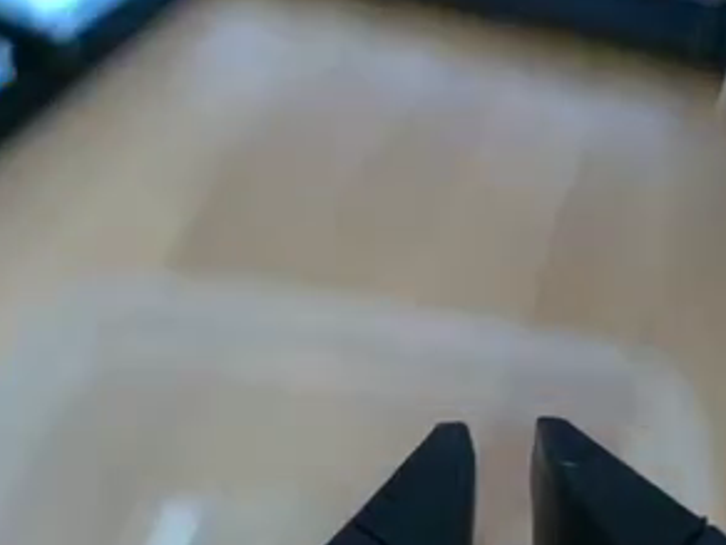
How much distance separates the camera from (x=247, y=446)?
0.26 meters

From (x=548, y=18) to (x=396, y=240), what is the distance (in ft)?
0.68

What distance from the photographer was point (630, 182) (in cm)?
36.3

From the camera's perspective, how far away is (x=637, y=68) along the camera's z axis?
17.28 inches

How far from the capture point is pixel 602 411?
26.9 centimetres

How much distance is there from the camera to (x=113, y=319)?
29.7 cm

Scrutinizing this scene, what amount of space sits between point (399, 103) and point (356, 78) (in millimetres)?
30

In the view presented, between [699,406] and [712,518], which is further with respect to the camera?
[699,406]

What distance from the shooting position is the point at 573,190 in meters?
0.36

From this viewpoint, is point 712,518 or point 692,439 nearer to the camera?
point 712,518

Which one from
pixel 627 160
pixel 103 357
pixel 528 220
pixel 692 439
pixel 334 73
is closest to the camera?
pixel 692 439

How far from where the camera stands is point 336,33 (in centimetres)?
45.7

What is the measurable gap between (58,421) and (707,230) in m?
0.27

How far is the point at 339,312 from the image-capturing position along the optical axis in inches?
11.86

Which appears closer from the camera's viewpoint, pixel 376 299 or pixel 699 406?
pixel 699 406

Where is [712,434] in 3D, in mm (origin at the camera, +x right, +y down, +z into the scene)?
(119, 55, 263)

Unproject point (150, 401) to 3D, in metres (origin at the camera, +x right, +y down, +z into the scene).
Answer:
(-0.070, 0.043, 0.269)

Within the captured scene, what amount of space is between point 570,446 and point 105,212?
28.4 centimetres

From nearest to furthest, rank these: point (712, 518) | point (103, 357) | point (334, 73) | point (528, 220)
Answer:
1. point (712, 518)
2. point (103, 357)
3. point (528, 220)
4. point (334, 73)

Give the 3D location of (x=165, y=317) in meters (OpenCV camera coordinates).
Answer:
(-0.071, 0.017, 0.299)

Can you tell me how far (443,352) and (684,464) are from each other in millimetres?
90

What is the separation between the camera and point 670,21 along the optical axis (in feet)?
1.50

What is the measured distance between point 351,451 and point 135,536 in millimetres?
69
